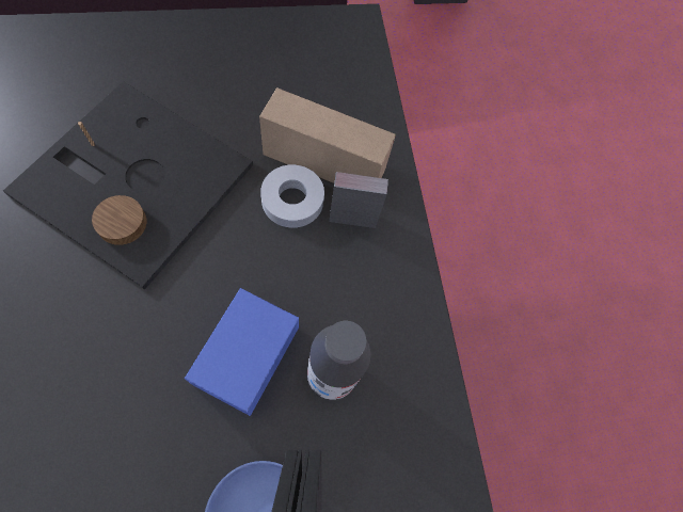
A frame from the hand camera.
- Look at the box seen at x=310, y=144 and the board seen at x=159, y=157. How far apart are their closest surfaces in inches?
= 0.7
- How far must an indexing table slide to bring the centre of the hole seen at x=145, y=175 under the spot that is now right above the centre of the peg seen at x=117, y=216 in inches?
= 2.5
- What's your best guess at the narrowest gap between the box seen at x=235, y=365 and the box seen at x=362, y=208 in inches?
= 5.0
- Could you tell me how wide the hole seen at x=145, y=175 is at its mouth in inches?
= 1.7
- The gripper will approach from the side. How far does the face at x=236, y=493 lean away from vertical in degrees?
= 90
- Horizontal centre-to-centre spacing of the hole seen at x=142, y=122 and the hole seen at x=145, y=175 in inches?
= 2.9
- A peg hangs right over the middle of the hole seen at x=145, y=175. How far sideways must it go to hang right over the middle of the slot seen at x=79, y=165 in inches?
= 2.9
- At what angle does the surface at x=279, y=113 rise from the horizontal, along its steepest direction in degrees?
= 0
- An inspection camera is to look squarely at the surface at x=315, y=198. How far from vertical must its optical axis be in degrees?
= 1
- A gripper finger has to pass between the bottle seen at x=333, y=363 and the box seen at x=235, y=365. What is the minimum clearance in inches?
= 1.1
